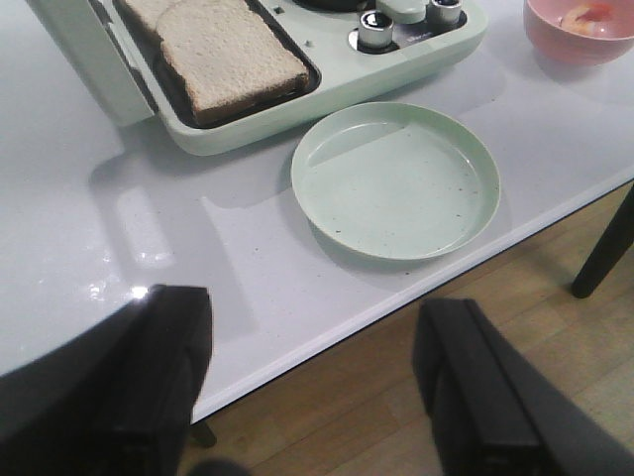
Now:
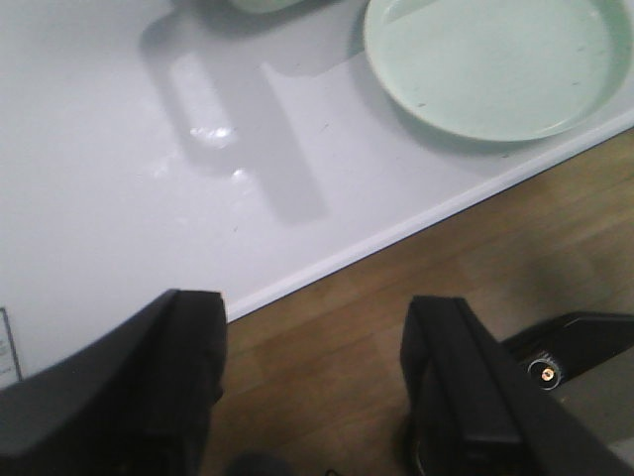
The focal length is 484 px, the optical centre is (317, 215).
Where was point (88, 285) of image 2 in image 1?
hidden
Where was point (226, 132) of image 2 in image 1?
[165, 256]
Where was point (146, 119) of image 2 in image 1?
[88, 244]
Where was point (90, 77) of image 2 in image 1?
[36, 208]
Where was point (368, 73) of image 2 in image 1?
[292, 207]
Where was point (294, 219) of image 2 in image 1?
[227, 332]
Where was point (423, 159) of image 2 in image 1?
[342, 276]
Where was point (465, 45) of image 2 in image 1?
[370, 186]
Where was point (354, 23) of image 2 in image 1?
[280, 168]
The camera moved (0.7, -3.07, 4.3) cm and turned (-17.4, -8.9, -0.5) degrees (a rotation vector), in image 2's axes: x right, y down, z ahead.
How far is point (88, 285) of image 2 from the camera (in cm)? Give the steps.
Same point in image 1: hidden, so can't triangulate
Depth by eye ≈ 34.3 cm
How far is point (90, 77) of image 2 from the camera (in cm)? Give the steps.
Same point in image 1: (36, 208)
Lens distortion: small
Without the rotation = (36, 208) rotated by (17.4, 8.9, 0.5) degrees = (119, 60)
Parallax in x = 119 − 90 = 29 px
Pixels from centre = 119 − 317 = -198 px
Depth = (focal length × move right − pixels from centre × move ahead) / parallax = (484 × 0.7 − (-198) × 4.3) / 29 = (338.8 − (-851.4)) / 29 = 1190.2 / 29 = 41.0 cm
